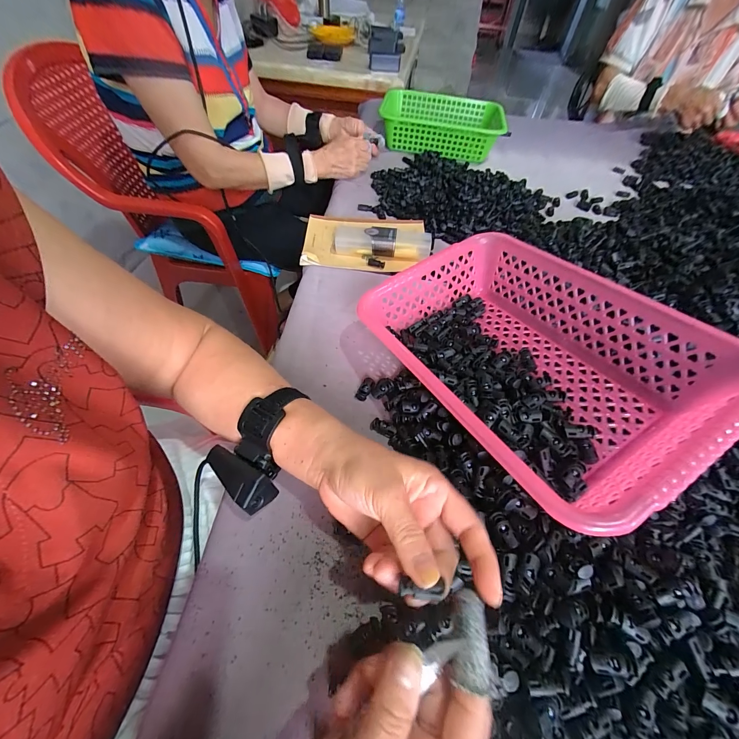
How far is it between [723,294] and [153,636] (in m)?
0.634

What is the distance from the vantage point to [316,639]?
0.243 meters

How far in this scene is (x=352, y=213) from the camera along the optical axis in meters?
0.650

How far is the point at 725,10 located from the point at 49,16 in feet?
5.753

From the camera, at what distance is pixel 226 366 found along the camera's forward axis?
302mm

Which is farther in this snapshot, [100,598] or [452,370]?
[452,370]

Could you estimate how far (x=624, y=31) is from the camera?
85.6 centimetres

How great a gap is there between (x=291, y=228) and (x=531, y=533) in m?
0.798

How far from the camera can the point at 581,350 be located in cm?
35.4

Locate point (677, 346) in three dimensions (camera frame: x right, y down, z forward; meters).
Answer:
(0.273, -0.021, 0.281)

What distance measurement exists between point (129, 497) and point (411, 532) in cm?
19.2

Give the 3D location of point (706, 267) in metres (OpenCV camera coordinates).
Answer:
(0.411, -0.124, 0.386)

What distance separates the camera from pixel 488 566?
0.201m

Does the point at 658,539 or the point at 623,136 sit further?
the point at 623,136

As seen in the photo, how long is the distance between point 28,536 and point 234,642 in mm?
157

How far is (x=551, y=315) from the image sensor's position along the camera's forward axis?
37.3cm

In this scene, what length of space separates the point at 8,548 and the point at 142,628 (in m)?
0.123

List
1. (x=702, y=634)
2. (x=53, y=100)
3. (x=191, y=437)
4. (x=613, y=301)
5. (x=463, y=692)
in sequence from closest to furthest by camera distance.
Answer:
(x=463, y=692) → (x=702, y=634) → (x=613, y=301) → (x=191, y=437) → (x=53, y=100)

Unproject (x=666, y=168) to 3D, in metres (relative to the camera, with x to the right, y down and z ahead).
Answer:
(0.764, -0.517, 0.815)

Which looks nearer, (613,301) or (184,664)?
(184,664)

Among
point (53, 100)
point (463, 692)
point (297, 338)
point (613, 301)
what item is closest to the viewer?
point (463, 692)

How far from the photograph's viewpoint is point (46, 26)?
83.7cm

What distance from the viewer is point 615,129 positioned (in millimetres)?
1001
